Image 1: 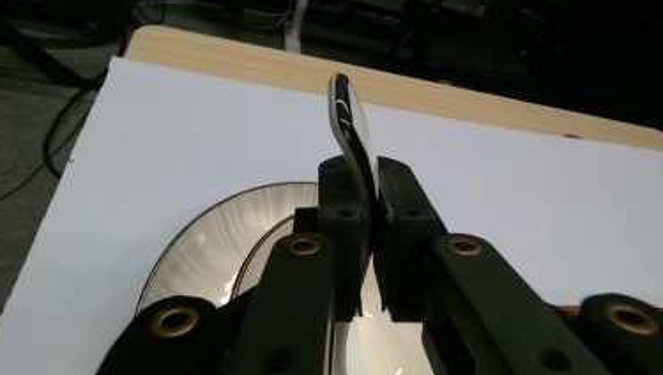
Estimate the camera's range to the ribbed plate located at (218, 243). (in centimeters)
21.2 cm
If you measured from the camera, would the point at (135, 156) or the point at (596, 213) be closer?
The point at (135, 156)
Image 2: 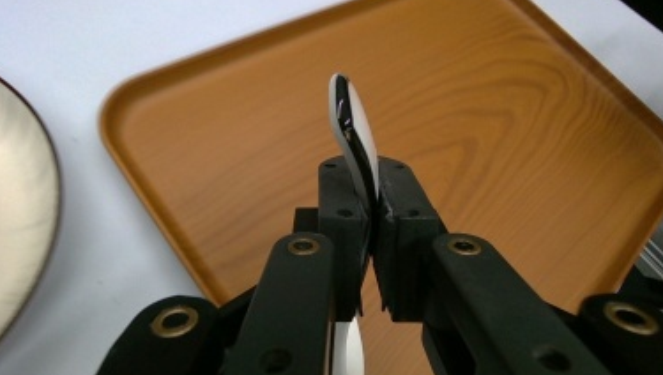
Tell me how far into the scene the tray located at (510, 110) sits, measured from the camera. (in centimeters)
29.4 cm
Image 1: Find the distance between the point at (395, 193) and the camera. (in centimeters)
9.4 cm
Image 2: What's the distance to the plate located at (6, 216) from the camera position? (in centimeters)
16.8 cm
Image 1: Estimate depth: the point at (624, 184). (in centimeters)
41.5 cm
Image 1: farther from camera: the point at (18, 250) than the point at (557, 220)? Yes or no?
Yes
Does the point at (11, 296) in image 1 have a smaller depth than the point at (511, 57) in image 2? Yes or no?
Yes
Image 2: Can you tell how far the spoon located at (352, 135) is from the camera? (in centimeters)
9.3 cm
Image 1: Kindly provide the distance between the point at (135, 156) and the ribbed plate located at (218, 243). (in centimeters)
9.5 cm
